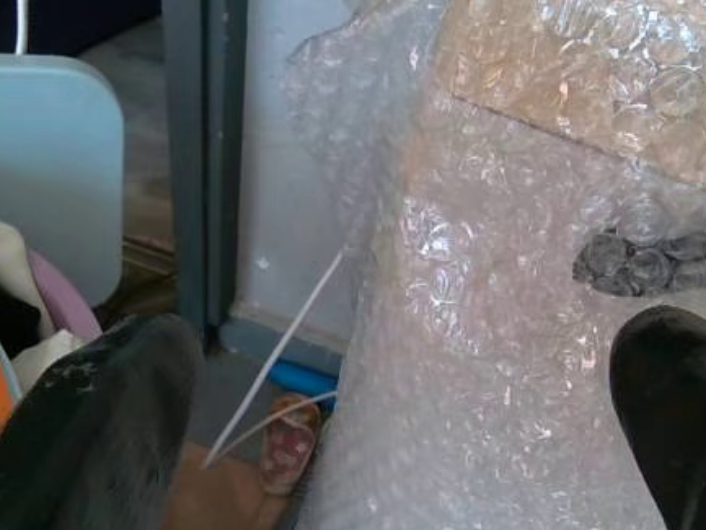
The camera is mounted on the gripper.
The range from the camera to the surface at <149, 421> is 82 mm.
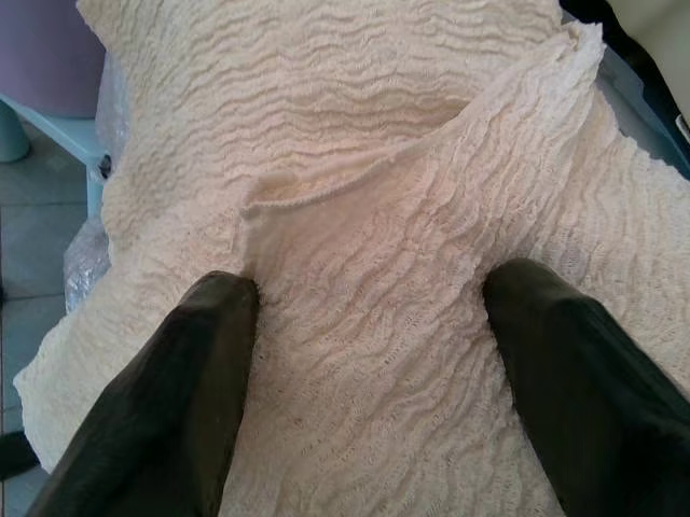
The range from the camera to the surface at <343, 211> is 92 mm.
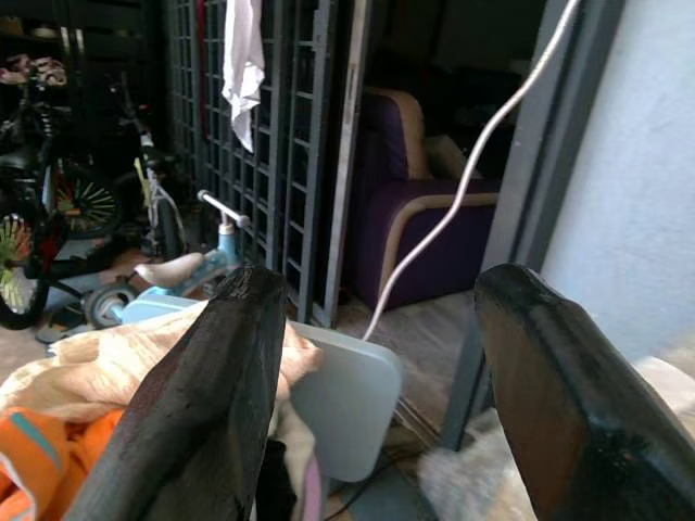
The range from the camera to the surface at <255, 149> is 1489 mm.
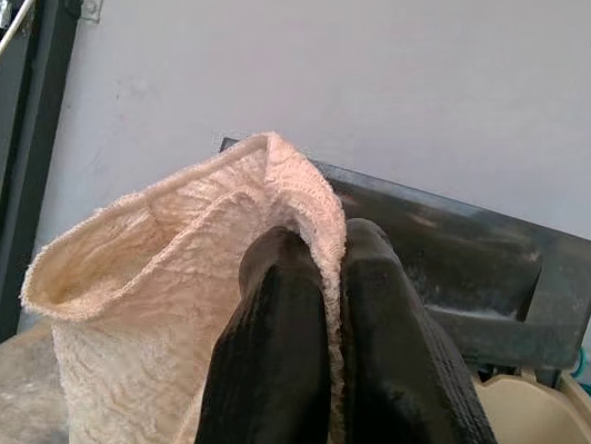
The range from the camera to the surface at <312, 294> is 65 mm.
